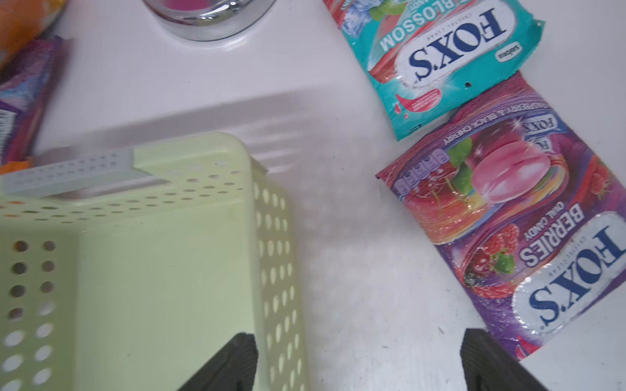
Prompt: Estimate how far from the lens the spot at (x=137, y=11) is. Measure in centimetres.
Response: 26.9

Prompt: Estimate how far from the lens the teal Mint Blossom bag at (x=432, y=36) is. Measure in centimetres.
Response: 19.1

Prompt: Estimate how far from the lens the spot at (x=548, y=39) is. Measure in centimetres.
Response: 18.3

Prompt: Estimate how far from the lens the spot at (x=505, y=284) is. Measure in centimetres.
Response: 14.7

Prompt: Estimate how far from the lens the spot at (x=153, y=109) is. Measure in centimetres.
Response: 24.8

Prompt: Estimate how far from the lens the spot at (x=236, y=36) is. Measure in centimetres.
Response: 24.3

